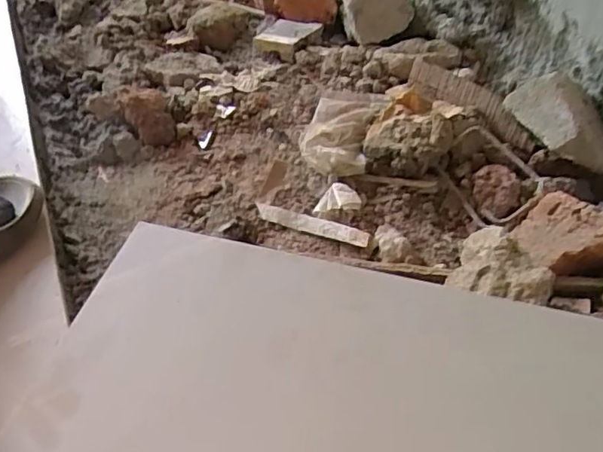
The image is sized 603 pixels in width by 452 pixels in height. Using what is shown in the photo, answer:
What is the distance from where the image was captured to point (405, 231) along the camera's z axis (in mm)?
530

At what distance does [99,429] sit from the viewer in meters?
0.39

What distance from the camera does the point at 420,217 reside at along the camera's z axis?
546 mm

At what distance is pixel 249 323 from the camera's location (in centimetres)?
43.1

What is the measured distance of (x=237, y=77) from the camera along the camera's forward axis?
0.73 m

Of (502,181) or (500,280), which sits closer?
(500,280)

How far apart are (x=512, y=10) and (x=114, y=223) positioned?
0.47 meters

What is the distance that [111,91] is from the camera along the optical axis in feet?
2.26

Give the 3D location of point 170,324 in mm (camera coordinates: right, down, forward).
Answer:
(-98, 74, 442)

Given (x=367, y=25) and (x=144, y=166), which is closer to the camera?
(x=144, y=166)

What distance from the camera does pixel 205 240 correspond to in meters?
0.49

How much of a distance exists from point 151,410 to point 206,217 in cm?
22.2

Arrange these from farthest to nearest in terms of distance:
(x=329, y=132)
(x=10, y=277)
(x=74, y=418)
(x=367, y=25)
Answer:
1. (x=367, y=25)
2. (x=329, y=132)
3. (x=10, y=277)
4. (x=74, y=418)

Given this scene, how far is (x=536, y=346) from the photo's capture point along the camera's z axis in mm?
380

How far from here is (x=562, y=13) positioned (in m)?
0.55

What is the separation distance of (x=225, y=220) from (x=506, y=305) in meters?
0.27

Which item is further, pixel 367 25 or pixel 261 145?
pixel 367 25

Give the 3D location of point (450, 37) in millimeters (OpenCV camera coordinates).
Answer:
(171, -216, 669)

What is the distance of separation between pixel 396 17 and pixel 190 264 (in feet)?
1.41

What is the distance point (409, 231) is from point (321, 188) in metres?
0.10

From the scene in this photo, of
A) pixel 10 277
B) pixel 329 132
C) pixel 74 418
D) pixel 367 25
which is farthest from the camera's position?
pixel 367 25

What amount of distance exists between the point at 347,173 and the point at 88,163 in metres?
0.28

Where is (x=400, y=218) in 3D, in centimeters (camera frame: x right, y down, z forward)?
(9.2, -0.7, 54.4)
